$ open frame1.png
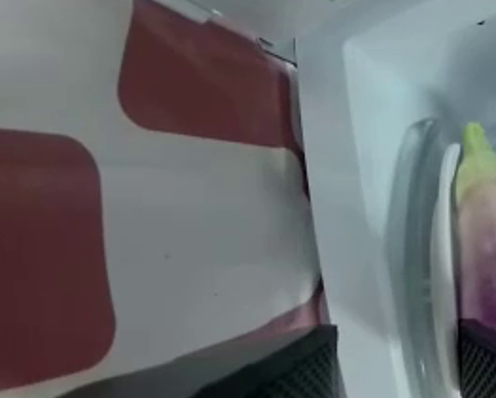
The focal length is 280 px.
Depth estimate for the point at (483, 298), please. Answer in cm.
Roughly 8.0 centimetres from the viewpoint.
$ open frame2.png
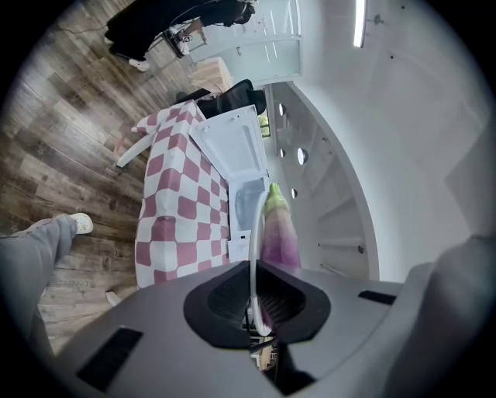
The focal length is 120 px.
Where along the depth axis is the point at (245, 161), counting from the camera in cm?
Estimated at 53.4 centimetres.
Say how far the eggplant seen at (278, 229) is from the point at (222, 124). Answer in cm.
Close to 38.7 centimetres.
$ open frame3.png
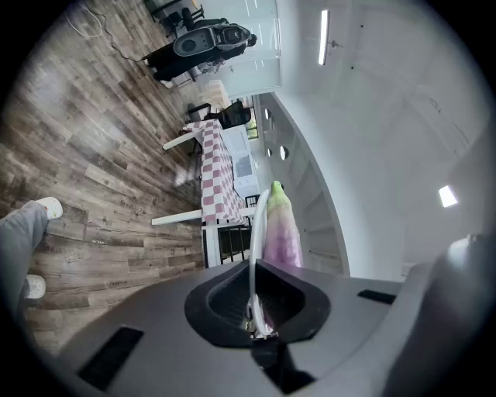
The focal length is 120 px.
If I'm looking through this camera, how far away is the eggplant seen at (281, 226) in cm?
Roughly 12.4 centimetres from the viewpoint.
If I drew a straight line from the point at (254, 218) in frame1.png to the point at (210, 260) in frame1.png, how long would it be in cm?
Roughly 2.6 centimetres in a straight line.
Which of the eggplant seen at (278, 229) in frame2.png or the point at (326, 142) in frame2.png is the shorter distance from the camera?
The closer one is the eggplant seen at (278, 229) in frame2.png.
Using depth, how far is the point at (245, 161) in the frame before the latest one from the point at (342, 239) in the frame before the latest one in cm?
The distance is about 442.1 centimetres.
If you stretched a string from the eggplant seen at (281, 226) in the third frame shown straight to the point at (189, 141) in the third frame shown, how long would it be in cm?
My estimate is 224.9 centimetres.
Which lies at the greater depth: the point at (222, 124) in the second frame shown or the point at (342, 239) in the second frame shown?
The point at (342, 239) in the second frame shown sits farther back.
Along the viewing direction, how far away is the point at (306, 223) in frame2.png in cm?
I'd say 521.7 centimetres.
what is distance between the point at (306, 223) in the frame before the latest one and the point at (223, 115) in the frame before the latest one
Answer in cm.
Just about 579.5 centimetres.
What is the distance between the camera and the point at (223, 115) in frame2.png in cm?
About 33.2 centimetres from the camera.
